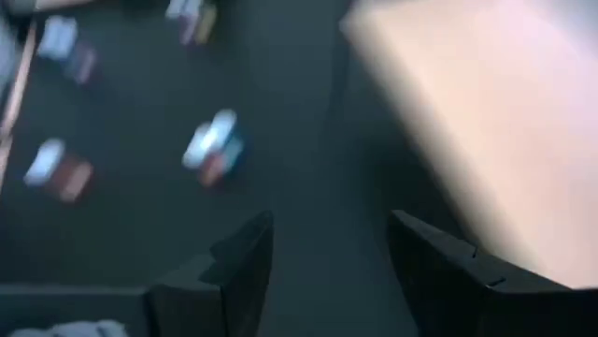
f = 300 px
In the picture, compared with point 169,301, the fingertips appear higher.
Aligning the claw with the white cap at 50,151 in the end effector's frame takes 30.2 cm to the left and 4.7 cm down.
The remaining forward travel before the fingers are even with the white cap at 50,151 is 23.8 cm.
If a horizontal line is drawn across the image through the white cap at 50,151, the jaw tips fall below it.
